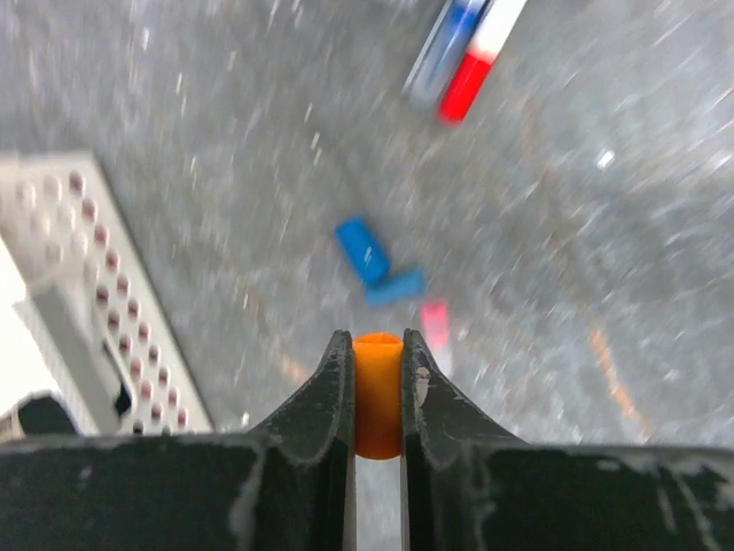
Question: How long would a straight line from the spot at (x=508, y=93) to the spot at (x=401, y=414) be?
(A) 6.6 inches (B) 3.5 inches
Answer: A

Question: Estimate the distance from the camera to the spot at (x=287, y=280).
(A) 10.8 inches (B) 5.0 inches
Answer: A

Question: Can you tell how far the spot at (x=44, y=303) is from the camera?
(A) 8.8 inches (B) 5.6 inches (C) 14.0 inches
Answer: A

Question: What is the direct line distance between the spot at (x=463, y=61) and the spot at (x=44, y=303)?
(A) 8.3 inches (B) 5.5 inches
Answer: A

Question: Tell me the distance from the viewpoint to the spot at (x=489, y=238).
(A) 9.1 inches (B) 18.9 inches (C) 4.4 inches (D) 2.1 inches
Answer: A

